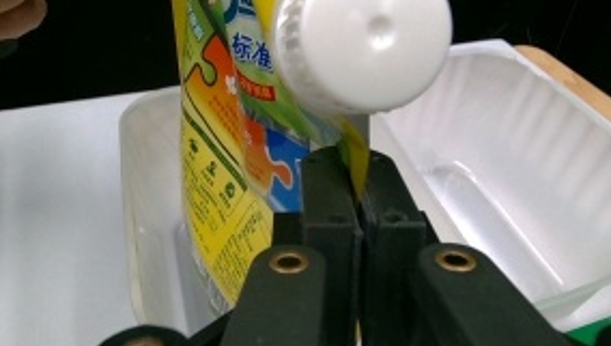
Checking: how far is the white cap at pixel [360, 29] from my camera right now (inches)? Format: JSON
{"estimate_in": 3.0}
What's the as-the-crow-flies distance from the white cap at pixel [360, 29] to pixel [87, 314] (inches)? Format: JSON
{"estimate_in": 9.2}
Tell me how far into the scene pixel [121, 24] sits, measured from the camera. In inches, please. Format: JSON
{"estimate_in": 39.9}
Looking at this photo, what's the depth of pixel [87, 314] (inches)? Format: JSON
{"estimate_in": 9.7}
